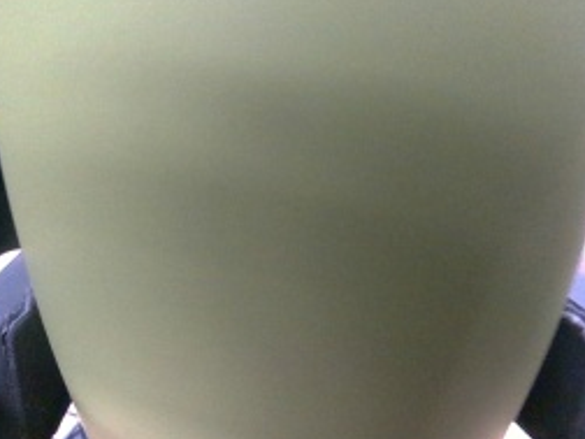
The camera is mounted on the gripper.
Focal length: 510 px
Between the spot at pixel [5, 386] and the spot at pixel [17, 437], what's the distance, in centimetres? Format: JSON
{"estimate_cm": 0.9}

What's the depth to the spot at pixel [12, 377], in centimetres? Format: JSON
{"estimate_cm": 6.5}

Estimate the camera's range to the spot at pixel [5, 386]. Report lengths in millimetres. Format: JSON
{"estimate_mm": 65}

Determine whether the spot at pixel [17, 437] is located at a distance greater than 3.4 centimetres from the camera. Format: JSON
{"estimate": true}

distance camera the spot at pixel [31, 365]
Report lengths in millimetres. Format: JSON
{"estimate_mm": 69}

